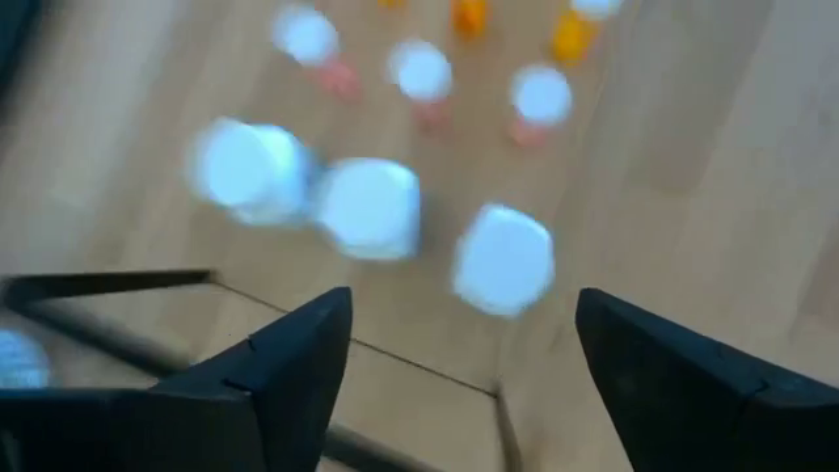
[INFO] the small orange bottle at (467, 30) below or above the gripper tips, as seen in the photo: above
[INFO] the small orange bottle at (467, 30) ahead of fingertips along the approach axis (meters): 0.202
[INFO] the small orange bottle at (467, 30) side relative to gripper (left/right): right
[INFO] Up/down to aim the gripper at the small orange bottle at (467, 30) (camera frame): up
